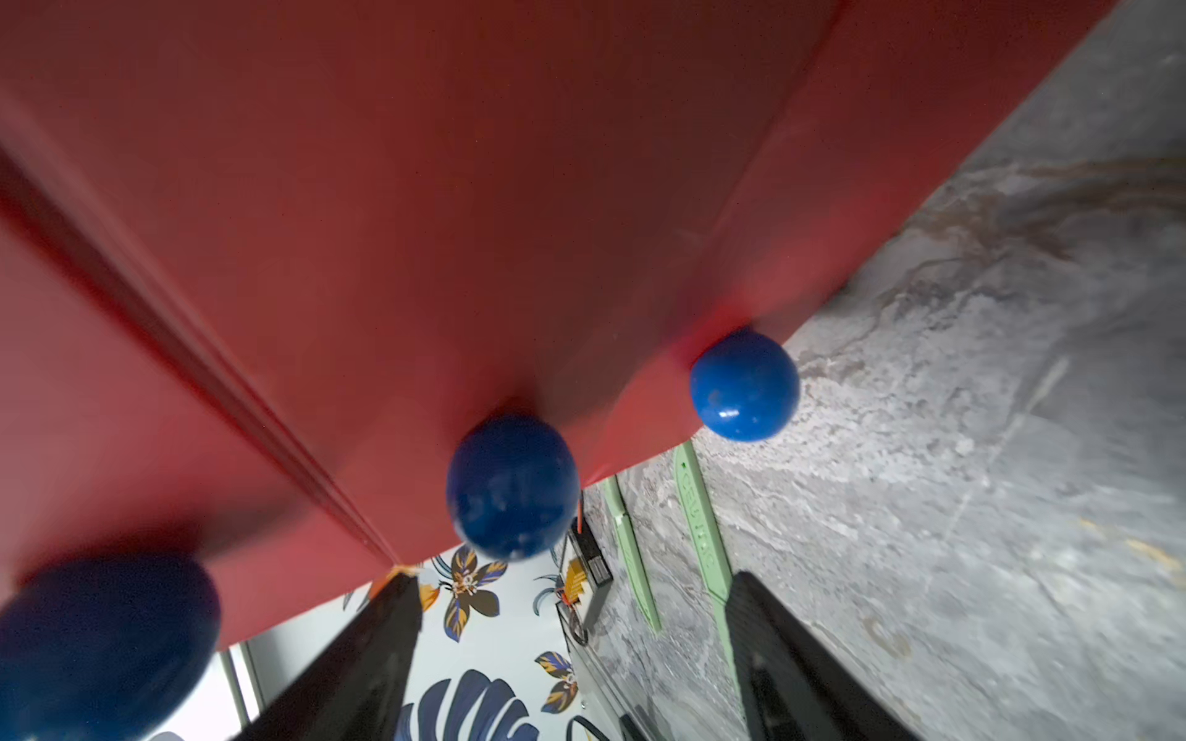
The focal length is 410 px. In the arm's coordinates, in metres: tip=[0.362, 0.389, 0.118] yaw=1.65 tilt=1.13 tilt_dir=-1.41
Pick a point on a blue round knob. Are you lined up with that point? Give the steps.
Blue round knob: at (109, 628)
Where the gripper would land if lowered straight down: (874, 456)
Error right in the image ≈ -0.011 m
Error up in the image ≈ 0.028 m (as if seen from straight overhead; perspective puts the point's pixel below the landing spot)
Image right, in the arm's axes = (cos(yaw), sin(yaw)) = (cos(1.65), sin(1.65)) = (-0.079, 0.997)
Image up, in the arm's axes = (-sin(yaw), cos(yaw)) = (-0.997, -0.079)
Move = error right × image right + error up × image up = -0.011 × (-0.079, 0.997) + 0.028 × (-0.997, -0.079) = (-0.027, -0.013) m
New position = tip + move = (0.362, 0.389) + (-0.027, -0.013) = (0.335, 0.376) m
Length of the move = √((-0.027)² + (-0.013)²) = 0.030 m
Lined up (within 0.02 m)? 0.030 ≥ 0.02, so no
